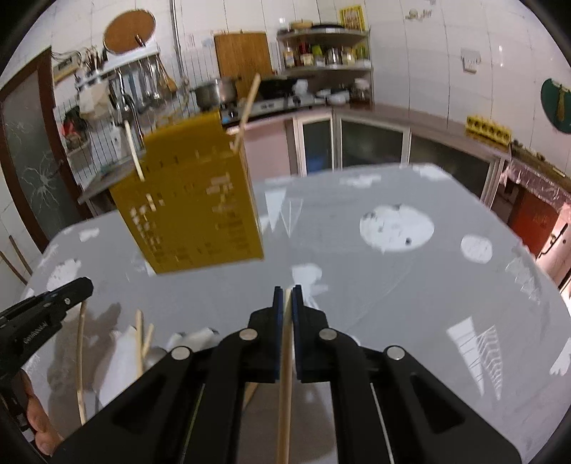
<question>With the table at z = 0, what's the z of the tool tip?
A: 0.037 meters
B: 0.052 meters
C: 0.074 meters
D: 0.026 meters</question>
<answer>C</answer>
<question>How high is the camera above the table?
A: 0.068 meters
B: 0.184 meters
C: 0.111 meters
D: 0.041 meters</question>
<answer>B</answer>
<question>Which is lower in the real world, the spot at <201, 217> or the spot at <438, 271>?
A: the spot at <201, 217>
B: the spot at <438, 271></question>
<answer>B</answer>
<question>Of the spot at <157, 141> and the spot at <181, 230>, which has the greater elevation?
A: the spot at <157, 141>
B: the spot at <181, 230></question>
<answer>A</answer>
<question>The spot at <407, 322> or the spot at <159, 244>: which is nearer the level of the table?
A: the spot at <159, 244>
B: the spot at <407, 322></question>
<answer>B</answer>
